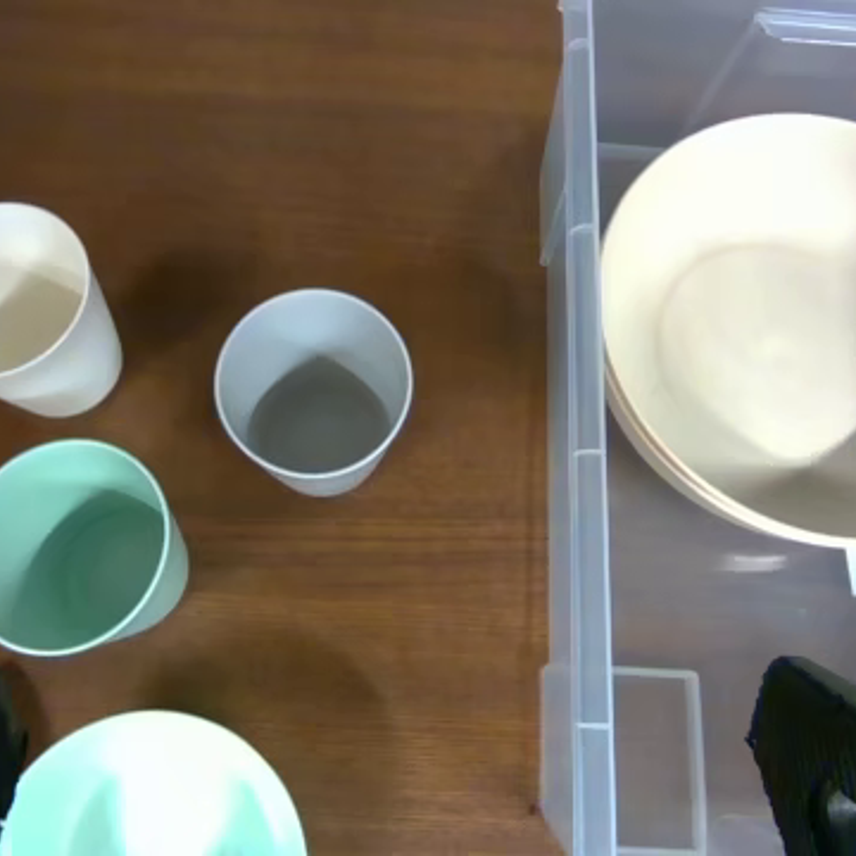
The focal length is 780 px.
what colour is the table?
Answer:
the table is brown.
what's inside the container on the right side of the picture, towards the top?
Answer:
stacked cream bowls
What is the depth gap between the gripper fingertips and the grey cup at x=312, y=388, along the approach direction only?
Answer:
10.9 inches.
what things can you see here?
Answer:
cups, bowls, a clear plastic bin, a wooden table and black gripper parts
